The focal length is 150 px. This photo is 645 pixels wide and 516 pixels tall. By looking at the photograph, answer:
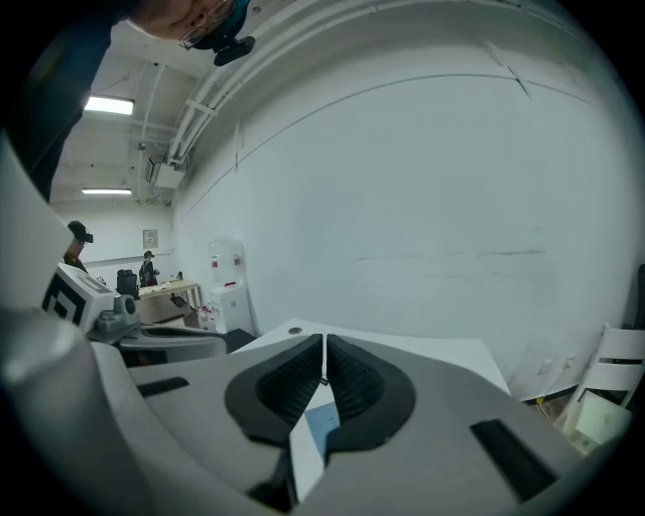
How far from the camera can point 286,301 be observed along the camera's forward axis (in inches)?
44.76

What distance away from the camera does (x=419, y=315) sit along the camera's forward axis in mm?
684

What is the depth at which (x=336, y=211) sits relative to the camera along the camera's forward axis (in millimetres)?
870

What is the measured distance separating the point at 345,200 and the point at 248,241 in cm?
98.0

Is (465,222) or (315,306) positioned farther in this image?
(315,306)

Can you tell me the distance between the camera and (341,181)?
2.738ft

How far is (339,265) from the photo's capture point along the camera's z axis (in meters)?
0.896

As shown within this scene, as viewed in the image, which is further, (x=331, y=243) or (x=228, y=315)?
(x=228, y=315)

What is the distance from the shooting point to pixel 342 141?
0.798 metres

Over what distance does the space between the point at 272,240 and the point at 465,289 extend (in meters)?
1.264

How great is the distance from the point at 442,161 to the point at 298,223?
91.0cm

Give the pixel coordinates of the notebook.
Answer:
(320, 423)

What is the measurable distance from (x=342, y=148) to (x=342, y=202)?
1.125 feet

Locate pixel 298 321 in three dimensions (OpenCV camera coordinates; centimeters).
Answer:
(-14.2, 34.4, 78.4)

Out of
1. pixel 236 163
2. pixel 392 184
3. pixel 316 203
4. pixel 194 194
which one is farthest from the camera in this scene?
pixel 194 194

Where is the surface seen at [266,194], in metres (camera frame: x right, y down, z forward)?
(-0.481, -0.531, 1.152)

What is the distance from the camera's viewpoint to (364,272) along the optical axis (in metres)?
0.823

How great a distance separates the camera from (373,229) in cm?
77.6
